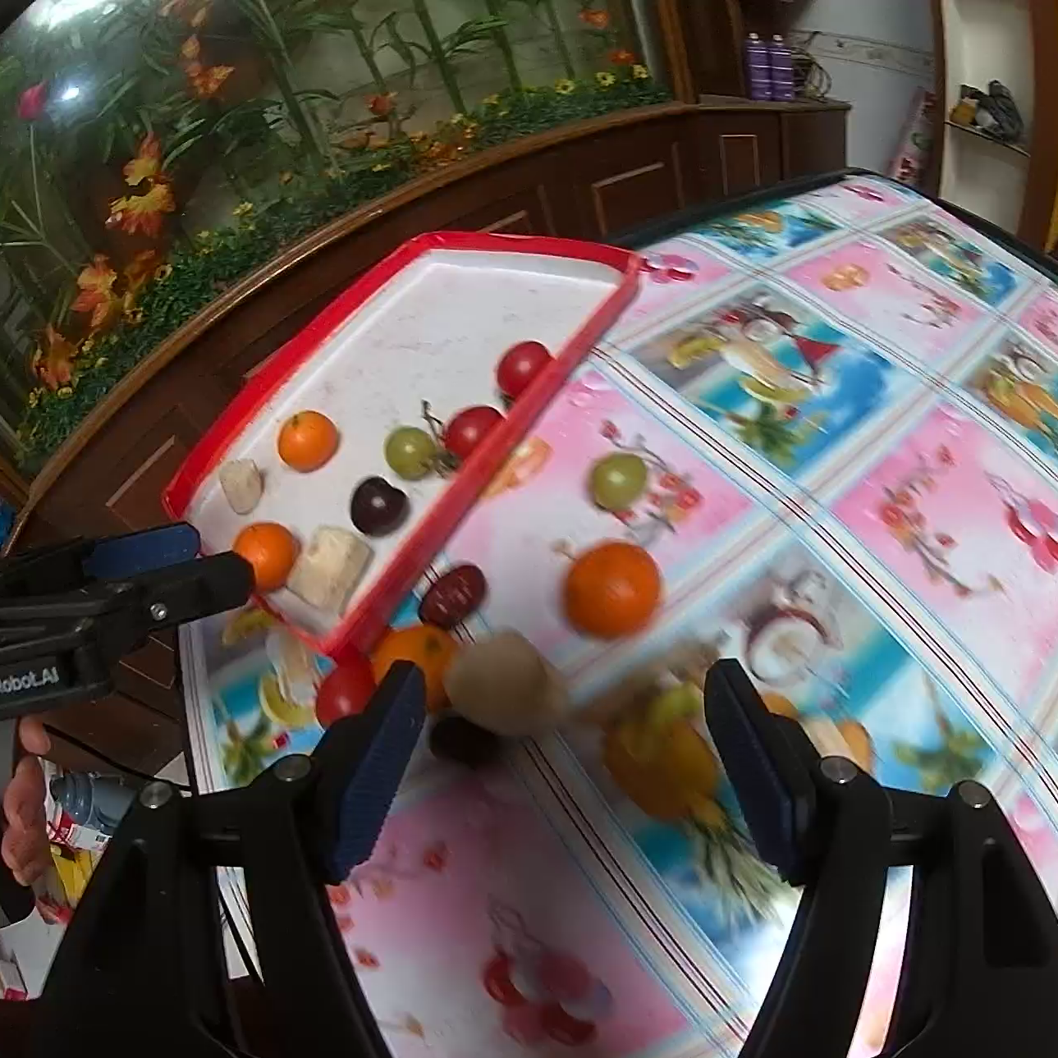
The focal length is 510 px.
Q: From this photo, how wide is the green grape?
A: 0.025 m
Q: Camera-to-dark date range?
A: 0.193 m
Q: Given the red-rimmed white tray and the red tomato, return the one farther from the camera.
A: the red-rimmed white tray
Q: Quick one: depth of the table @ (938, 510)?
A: 0.180 m
